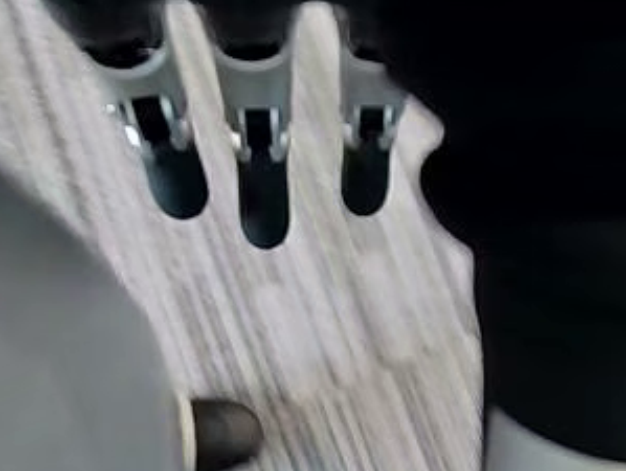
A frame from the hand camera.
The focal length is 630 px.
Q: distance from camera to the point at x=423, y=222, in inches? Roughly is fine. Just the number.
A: 25
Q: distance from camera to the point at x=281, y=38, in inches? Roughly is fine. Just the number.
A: 5
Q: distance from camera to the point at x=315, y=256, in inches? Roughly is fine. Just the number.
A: 23
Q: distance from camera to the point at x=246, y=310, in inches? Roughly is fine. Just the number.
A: 22
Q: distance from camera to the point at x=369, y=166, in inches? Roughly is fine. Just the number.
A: 7
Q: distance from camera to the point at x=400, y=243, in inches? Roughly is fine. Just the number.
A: 24
